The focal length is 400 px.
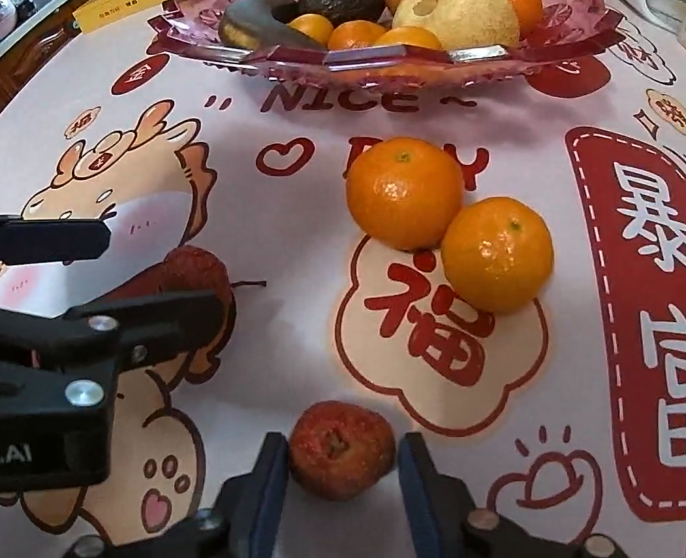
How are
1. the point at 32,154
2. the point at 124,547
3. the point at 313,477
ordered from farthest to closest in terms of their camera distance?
the point at 32,154 → the point at 313,477 → the point at 124,547

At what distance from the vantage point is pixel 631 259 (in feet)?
0.487

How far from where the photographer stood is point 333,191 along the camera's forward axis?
0.181 metres

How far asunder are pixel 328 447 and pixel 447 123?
0.174 meters

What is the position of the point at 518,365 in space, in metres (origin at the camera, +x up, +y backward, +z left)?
(-0.030, -0.131, -0.063)

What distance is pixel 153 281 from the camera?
0.553 feet

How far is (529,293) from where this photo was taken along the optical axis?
0.405ft

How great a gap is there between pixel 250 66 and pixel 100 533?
193mm

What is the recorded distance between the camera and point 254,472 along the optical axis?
9.1 cm

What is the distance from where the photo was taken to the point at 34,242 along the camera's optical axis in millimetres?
128

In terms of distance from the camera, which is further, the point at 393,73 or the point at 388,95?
the point at 388,95

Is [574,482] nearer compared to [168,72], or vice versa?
[574,482]

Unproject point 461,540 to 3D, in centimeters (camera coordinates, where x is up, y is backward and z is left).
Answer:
(-5.3, -6.7, -2.5)

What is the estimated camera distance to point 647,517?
0.094 meters

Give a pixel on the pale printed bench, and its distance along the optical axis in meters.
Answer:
(224,164), 0.201 meters

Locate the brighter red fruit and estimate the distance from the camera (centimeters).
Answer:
(342,450), 10.1 centimeters

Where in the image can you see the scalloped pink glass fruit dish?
[570,31]

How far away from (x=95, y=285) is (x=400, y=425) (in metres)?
0.158

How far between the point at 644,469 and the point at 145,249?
237mm

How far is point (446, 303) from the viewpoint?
147 millimetres
